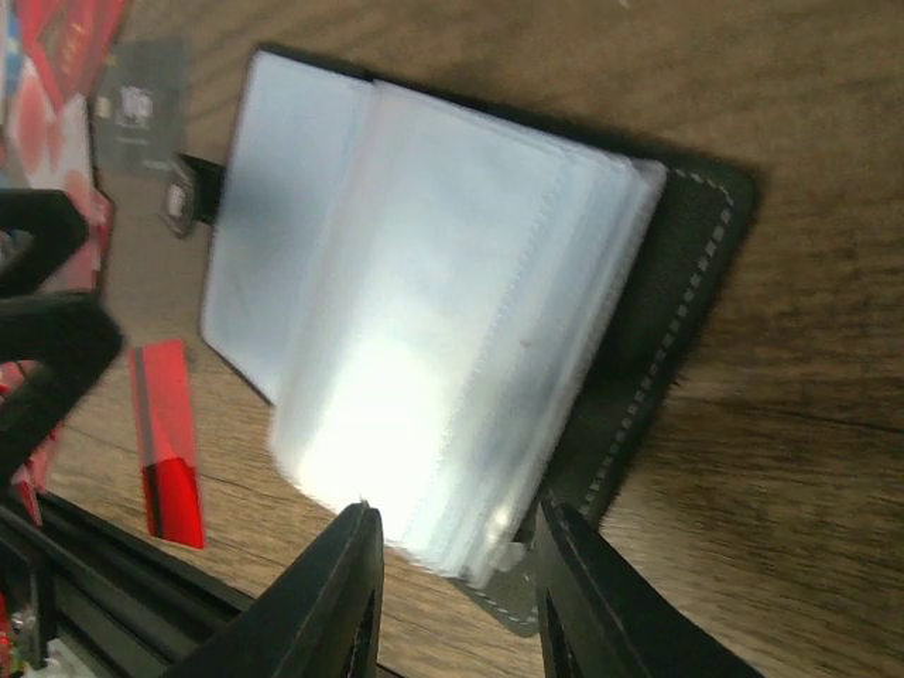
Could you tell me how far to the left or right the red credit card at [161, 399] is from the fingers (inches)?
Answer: left by 5.0
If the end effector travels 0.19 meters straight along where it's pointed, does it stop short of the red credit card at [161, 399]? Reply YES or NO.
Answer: NO
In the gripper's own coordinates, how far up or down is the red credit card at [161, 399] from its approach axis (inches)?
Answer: down by 2.0
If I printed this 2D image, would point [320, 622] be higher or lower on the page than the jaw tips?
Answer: lower
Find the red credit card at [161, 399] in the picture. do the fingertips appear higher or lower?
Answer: lower
